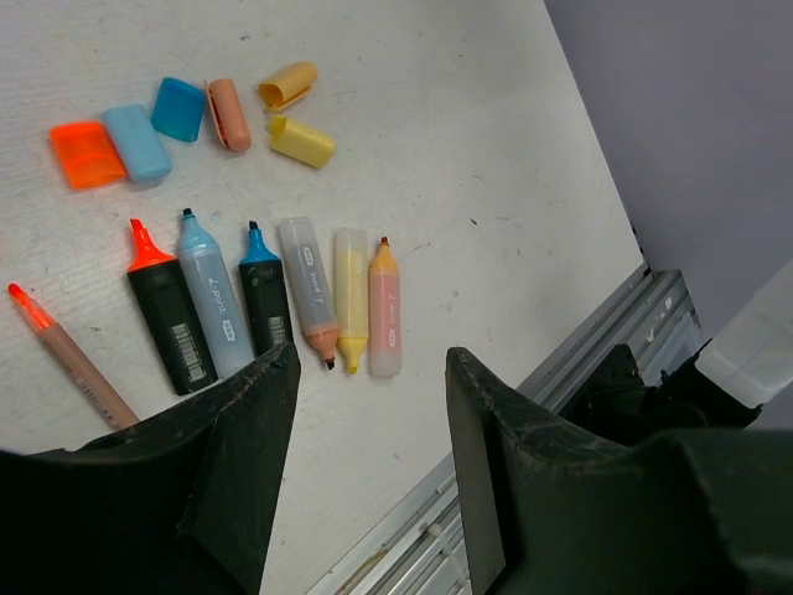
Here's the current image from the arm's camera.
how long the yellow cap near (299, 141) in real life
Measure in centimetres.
4.6 cm
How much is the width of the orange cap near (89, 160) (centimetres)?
2.6 cm
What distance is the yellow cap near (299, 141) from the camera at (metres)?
0.326 m
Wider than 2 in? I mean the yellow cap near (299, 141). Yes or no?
no
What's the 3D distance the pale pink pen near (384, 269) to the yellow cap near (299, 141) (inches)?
4.2 in
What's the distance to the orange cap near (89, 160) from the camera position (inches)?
10.0 in
